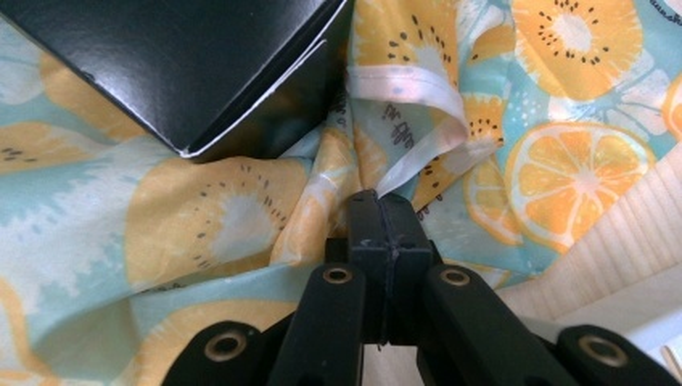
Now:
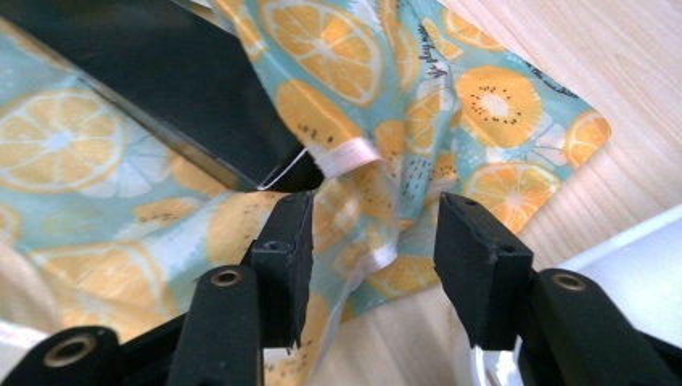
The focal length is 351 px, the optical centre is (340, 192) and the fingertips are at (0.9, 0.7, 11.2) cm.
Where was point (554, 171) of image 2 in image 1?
[647, 142]
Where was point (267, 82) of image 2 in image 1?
out of view
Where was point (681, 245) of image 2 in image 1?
out of view
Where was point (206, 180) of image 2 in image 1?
[112, 112]
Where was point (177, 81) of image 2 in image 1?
out of view
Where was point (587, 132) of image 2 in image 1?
out of view
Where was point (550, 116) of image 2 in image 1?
[652, 57]
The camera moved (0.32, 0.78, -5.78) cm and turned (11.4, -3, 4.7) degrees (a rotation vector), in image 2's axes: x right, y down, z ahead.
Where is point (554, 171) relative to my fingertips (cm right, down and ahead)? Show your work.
In image 1: (647, 142)
Lens distortion: small
Without the rotation = (647, 142) rotated by (-11.4, 3, -4.7) degrees = (673, 185)
Parallax in x = 673 − 554 = 119 px
Pixels from centre = 673 − 340 = 333 px
Depth = (focal length × move right − pixels from centre × move ahead) ÷ parallax = (351 × 0.32 − 333 × (-5.78)) ÷ 119 = (112.32 − (-1924.74)) ÷ 119 = 2037.06 ÷ 119 = 17.1 cm
Right of the camera = (x − centre x) × depth ÷ focal length = (554 − 340) × 17.1 ÷ 351 = 10.4 cm
Down from the camera = (y − centre y) × depth ÷ focal length = (171 − 192) × 17.1 ÷ 351 = -1.0 cm
Offset = (right, down, depth) − fingertips = (10.4, -1.0, 17.1) − (0.9, 0.7, 11.2) = (9.5, -1.7, 5.9) cm
If I closed now, would that point be between the fingertips? no
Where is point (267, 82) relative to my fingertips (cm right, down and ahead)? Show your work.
In image 1: out of view, so can't triangulate
Depth ≈ 12.0 cm
Right of the camera = (x − centre x) × depth ÷ focal length = (267 − 340) × 12.0 ÷ 351 = -2.5 cm
Down from the camera = (y − centre y) × depth ÷ focal length = (82 − 192) × 12.0 ÷ 351 = -3.8 cm
Offset = (right, down, depth) − fingertips = (-2.5, -3.8, 12.0) − (0.9, 0.7, 11.2) = (-3.4, -4.5, 0.8) cm
If I closed now, would that point be between the fingertips? no
